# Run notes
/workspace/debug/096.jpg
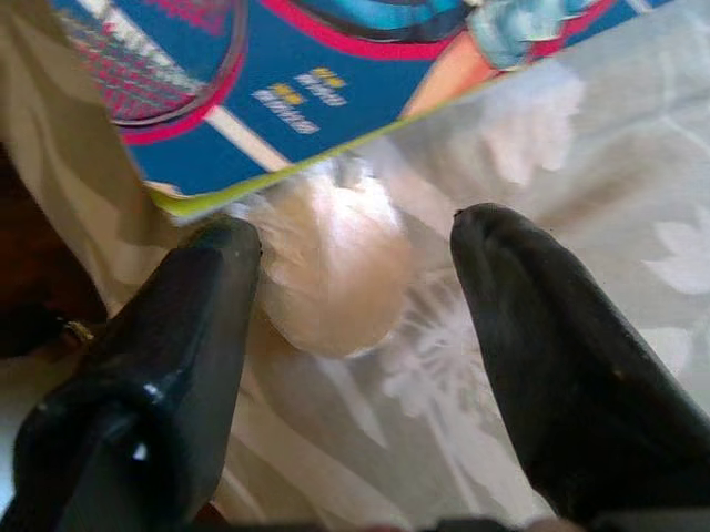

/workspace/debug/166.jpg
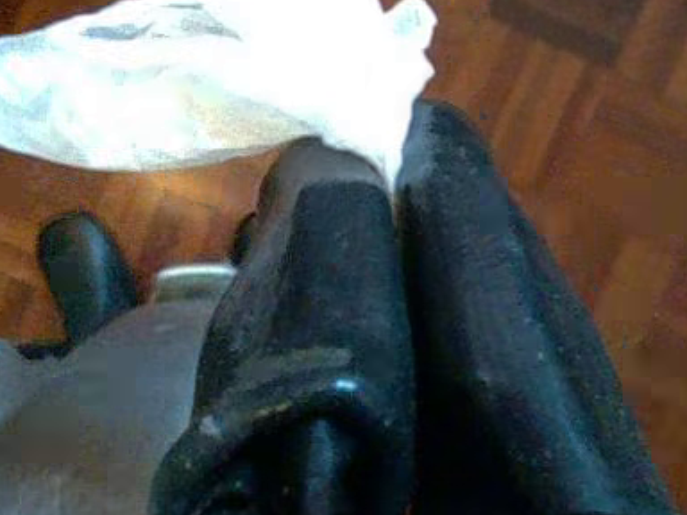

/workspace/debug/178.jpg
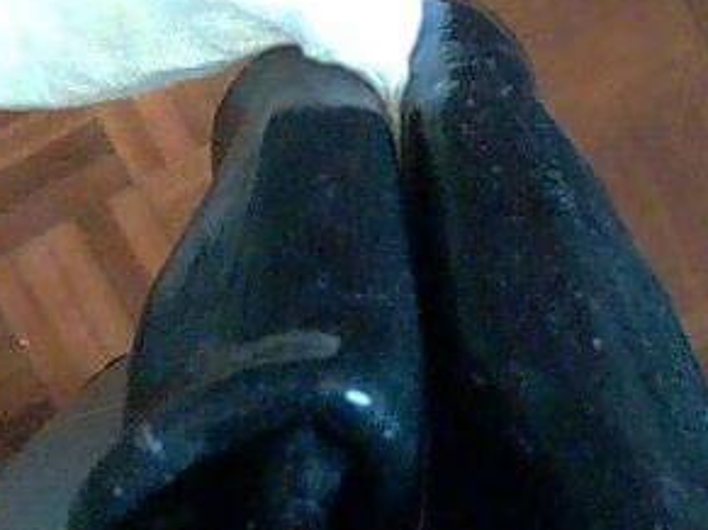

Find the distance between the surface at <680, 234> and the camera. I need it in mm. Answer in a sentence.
Along the camera's viewing axis, the surface at <680, 234> is 665 mm out.
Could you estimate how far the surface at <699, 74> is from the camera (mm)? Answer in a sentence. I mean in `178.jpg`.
Relative to the camera, the surface at <699, 74> sits at a depth of 640 mm.
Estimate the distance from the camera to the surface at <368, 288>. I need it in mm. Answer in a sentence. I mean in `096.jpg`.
The surface at <368, 288> has a depth from the camera of 106 mm.
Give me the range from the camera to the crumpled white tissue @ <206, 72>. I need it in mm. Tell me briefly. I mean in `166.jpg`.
The crumpled white tissue @ <206, 72> sits 88 mm from the camera.
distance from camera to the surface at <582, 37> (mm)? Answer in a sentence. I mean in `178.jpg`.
Judging by eye, the surface at <582, 37> is 636 mm from the camera.
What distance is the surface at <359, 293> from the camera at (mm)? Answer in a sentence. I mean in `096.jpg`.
In camera coordinates, the surface at <359, 293> has a depth of 106 mm.
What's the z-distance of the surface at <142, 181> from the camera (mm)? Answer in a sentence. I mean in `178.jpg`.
The camera sees the surface at <142, 181> at a depth of 648 mm.
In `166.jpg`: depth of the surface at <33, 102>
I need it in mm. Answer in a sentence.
The distance from the camera to the surface at <33, 102> is 102 mm.
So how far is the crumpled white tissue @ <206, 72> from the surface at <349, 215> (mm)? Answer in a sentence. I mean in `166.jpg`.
The real-world distance between the crumpled white tissue @ <206, 72> and the surface at <349, 215> is approximately 36 mm.
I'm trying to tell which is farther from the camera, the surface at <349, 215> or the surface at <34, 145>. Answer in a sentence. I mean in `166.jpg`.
In terms of distance to the camera, between the surface at <349, 215> and the surface at <34, 145> the larger belongs to the surface at <34, 145>.
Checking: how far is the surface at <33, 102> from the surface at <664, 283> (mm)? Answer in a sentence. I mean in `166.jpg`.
The actual distance between the surface at <33, 102> and the surface at <664, 283> is close to 678 mm.
